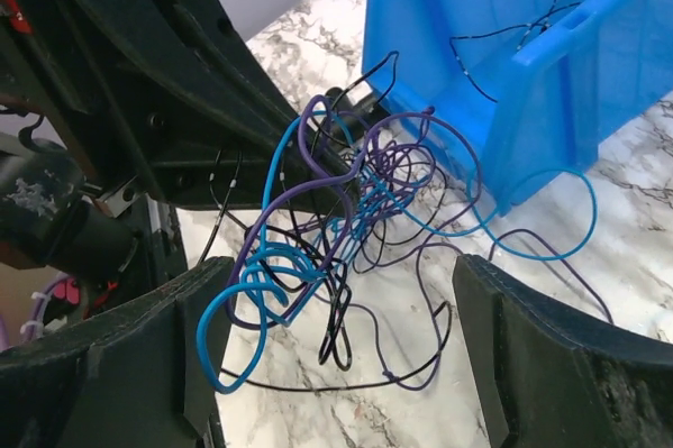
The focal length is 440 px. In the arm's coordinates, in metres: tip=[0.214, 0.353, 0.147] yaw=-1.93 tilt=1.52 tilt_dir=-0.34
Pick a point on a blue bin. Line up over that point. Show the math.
Blue bin: at (637, 27)
Spot straight below the gripper: (444, 374)
Offset right in the picture ≈ 0.137 m
Offset up in the picture ≈ 0.127 m
Picture right, in the arm's axes = (cos(yaw), sin(yaw)) = (cos(-1.93), sin(-1.93)) = (-0.352, -0.936)
Picture up, in the arm's axes = (-sin(yaw), cos(yaw)) = (0.936, -0.352)
Move = offset right * picture right + offset up * picture up = 0.137 * (-0.352, -0.936) + 0.127 * (0.936, -0.352) = (0.071, -0.173) m
New position = tip + move = (0.214, 0.353) + (0.071, -0.173) = (0.285, 0.180) m
Distance to move = sqrt(0.071^2 + (-0.173)^2) = 0.187 m
Lined up already (within 0.02 m)? 0.187 >= 0.02, so no
